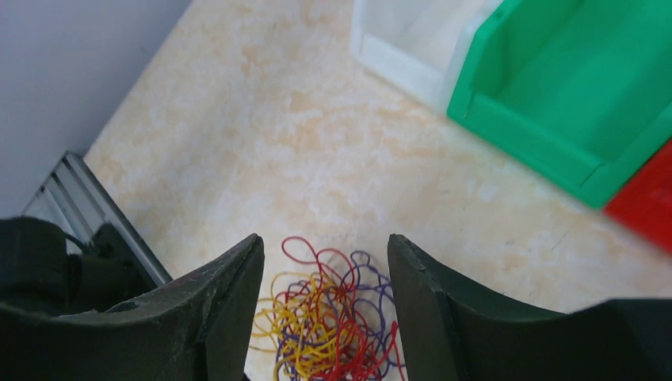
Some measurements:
[INFO] lens-to-surface at (119, 226) distance: 44.5 cm
[INFO] range to the surface at (70, 231): 48.7 cm
[INFO] depth at the surface at (575, 125): 25.0 cm
[INFO] viewer distance to the surface at (351, 17): 38.6 cm
[INFO] depth of the surface at (47, 32): 48.2 cm
[INFO] the surface at (610, 29) distance from lens: 26.0 cm
[INFO] measured depth of the surface at (243, 248): 12.2 cm
[INFO] the surface at (70, 231) ↔ the surface at (119, 226) distance: 10.7 cm
